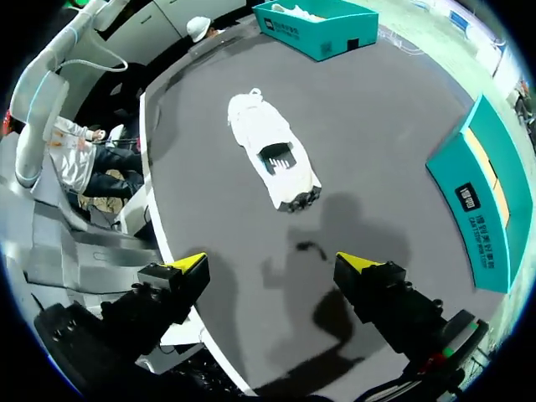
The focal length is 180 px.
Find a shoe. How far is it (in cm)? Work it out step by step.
Location: (278, 157)
Edge pixels: (252, 162), (296, 137)
Span in pixels = sqrt((296 - 252)**2 + (162 - 137)**2) = 51 px
Real span ~ 8.1 cm
Distance = focal length * real span / span in pixels = 180 * 8.1 / 51 = 28.6 cm
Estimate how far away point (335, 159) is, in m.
0.331
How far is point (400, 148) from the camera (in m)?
0.299
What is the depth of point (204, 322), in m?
0.310
